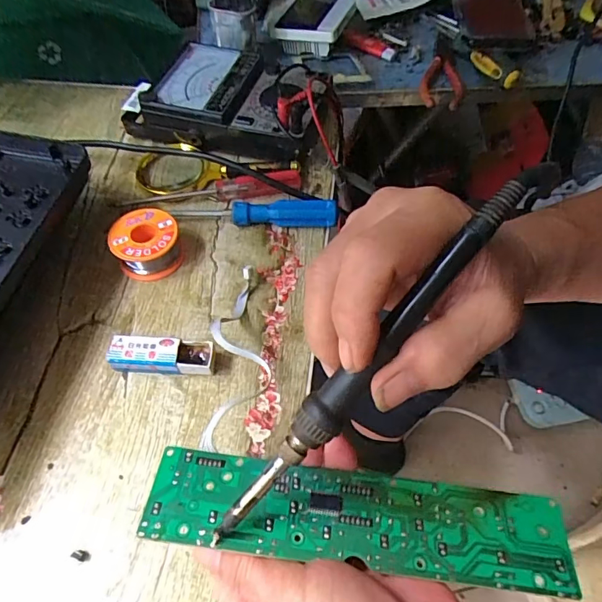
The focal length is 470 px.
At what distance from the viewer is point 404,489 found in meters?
0.24

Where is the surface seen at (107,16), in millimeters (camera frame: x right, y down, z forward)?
(-219, -322, 527)

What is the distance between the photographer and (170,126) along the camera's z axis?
0.46 m

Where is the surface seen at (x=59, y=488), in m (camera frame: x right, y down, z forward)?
(-0.152, 0.119, 0.295)

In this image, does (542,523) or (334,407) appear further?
(542,523)

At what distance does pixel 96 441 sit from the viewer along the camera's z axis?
0.31 m

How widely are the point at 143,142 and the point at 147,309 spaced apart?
210 mm

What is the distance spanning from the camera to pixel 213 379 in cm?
33.3

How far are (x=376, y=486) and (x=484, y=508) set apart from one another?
0.182 feet

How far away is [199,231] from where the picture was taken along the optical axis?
0.41 m

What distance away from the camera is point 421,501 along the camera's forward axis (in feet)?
0.79

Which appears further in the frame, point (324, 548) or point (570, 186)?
point (570, 186)

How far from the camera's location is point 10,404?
328mm

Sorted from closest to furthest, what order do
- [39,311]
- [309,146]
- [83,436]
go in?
[83,436]
[39,311]
[309,146]

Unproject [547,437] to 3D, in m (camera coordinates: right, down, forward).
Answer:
(0.411, 0.228, 0.777)

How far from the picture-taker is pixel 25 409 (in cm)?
32.5

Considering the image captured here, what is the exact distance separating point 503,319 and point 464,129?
73.5 cm

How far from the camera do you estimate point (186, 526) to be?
8.82 inches

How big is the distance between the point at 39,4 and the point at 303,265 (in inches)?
16.59

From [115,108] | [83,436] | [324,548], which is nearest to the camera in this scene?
[324,548]

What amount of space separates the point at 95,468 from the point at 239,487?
0.12 metres

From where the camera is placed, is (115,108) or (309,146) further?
(115,108)

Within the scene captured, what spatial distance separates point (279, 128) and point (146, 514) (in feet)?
1.09
